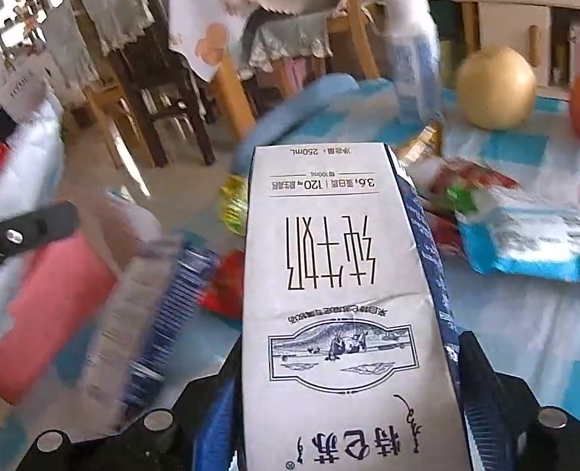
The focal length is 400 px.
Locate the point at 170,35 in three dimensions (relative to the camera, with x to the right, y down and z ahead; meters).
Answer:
(-0.416, -0.647, 1.149)

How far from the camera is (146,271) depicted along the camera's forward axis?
0.837 ft

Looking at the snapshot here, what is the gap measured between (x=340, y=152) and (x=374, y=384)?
0.09 meters

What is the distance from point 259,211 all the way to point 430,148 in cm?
18.5

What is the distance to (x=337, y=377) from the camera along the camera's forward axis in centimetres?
9.5

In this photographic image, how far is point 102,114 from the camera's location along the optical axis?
185.6 centimetres

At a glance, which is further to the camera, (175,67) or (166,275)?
(175,67)

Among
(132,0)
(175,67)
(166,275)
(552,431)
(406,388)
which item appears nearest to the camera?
(552,431)

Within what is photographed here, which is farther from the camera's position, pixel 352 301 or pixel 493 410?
pixel 352 301

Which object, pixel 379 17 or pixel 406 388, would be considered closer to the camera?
pixel 406 388

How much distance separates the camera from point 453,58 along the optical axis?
130.2 cm

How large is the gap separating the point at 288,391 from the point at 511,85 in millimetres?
324

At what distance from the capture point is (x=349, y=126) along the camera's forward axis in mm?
420

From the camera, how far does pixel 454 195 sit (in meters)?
0.22

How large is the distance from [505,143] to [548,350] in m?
0.21

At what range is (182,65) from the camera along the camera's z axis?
1.32m

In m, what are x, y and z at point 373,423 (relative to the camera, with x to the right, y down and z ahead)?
(0.019, 0.045, 0.087)

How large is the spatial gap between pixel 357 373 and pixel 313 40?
143.3cm

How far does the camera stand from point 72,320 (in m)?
0.30

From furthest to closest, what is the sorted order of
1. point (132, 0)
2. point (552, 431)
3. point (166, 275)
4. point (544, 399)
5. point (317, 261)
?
1. point (132, 0)
2. point (166, 275)
3. point (544, 399)
4. point (317, 261)
5. point (552, 431)

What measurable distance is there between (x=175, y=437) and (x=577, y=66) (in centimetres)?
135.9

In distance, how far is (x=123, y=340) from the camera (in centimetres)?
22.5

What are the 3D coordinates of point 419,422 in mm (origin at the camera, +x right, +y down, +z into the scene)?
(30, 46, 85)
